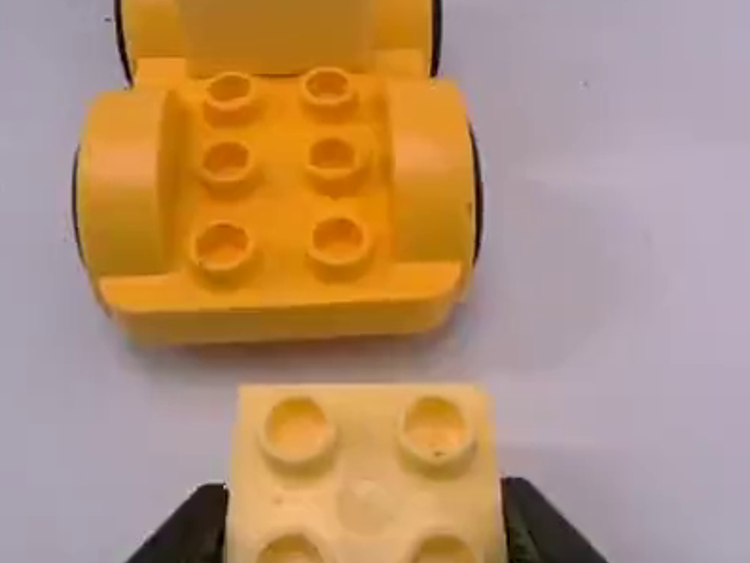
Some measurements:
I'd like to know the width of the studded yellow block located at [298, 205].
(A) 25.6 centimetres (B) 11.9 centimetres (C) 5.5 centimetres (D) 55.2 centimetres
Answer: C
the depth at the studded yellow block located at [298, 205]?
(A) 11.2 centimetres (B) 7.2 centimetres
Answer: A
